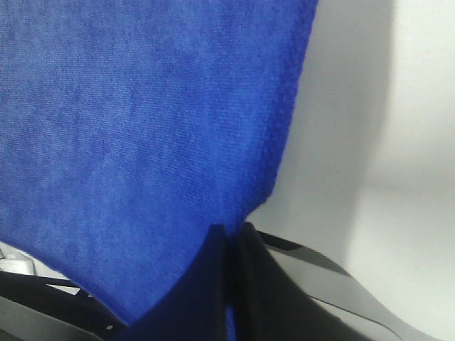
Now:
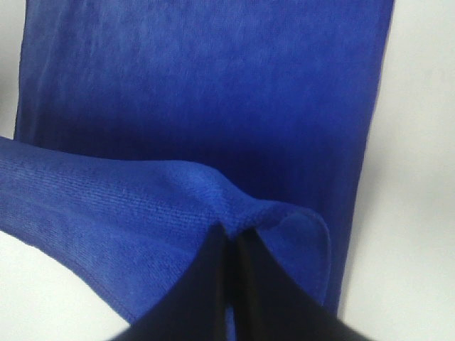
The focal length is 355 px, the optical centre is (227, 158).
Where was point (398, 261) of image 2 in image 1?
out of view
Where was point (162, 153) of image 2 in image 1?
out of view
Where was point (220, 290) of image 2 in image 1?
on the gripper
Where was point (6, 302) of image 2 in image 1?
out of view
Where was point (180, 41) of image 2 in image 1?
out of view
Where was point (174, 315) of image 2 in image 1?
on the gripper
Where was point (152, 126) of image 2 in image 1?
out of view
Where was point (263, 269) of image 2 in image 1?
on the gripper
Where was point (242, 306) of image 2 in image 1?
on the gripper
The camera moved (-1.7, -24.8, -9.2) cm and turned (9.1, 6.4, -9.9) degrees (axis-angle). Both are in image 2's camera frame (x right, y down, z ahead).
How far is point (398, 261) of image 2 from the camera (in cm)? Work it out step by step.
Match in image 1: out of view, so can't triangulate
Depth ≈ 19.8 cm
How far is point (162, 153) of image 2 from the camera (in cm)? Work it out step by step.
Match in image 1: out of view, so can't triangulate
Depth ≈ 25.5 cm
